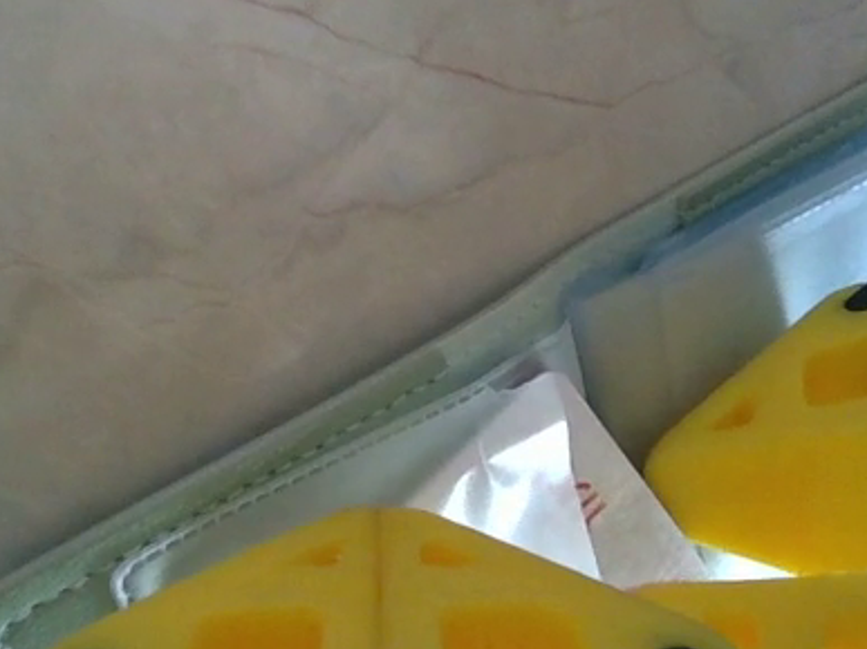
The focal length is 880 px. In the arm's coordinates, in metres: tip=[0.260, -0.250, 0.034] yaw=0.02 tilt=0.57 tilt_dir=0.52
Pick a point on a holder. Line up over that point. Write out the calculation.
Holder: pixel (341, 435)
Going straight down, the gripper lands at: (320, 499)
Gap right in the picture ~ 0.003 m
Gap up in the picture ~ 0.007 m
Picture right, in the arm's axes = (cos(yaw), sin(yaw)) = (cos(0.02), sin(0.02)) = (1.000, 0.020)
Picture up, in the arm's axes = (-sin(yaw), cos(yaw)) = (-0.020, 1.000)
Move = gap right * picture right + gap up * picture up = 0.003 * (1.000, 0.020) + 0.007 * (-0.020, 1.000) = (0.003, 0.007) m
New position = tip + move = (0.260, -0.250) + (0.003, 0.007) = (0.263, -0.243) m
Distance to move = sqrt(0.003**2 + 0.007**2) = 0.008 m
Already lined up (within 0.02 m)? 0.008 < 0.02, so yes
